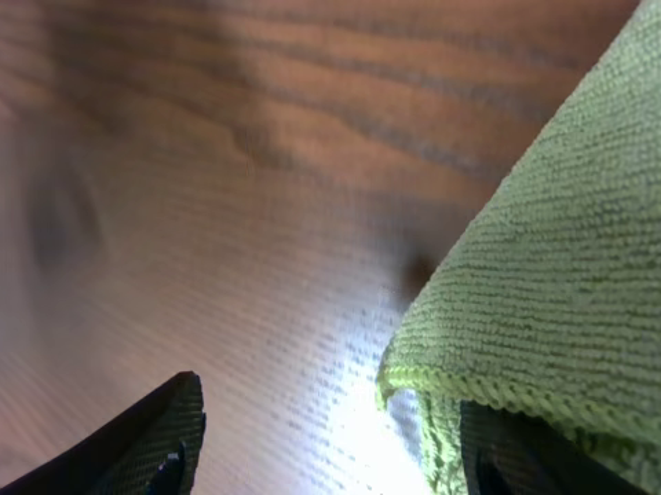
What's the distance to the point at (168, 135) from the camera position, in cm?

17.5 centimetres

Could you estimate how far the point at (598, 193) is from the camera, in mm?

83 millimetres

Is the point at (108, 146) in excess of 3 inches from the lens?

Yes

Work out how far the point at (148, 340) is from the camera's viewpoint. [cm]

18.8 centimetres

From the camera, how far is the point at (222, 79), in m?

0.159 metres

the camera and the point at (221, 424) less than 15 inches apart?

Yes

